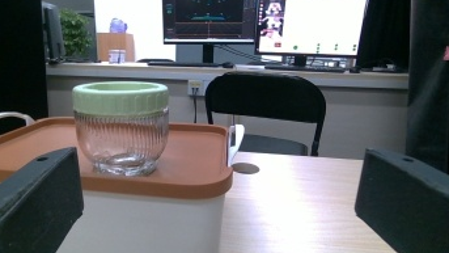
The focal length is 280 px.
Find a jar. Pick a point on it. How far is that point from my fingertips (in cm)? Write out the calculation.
Where the fingertips would meet: pixel (214, 159), depth ≈ 11.2 cm
Jar: pixel (119, 108), depth ≈ 20.5 cm
Ahead = object depth - fingertip depth = 20.5 - 11.2 = 9.3 cm
Right of the fingertips ≈ -6.1 cm
Down from the fingertips ≈ -3.1 cm
Distance = sqrt(ahead^2 + right^2 + down^2) = sqrt(9.3^2 + (-6.1)^2 + (-3.1)^2) = 11.5 cm
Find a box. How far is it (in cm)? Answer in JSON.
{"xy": [144, 232], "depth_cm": 23.2}
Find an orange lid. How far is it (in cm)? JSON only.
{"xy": [183, 159], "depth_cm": 27.4}
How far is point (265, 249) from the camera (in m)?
0.288
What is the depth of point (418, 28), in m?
1.120
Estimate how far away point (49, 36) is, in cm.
194.9
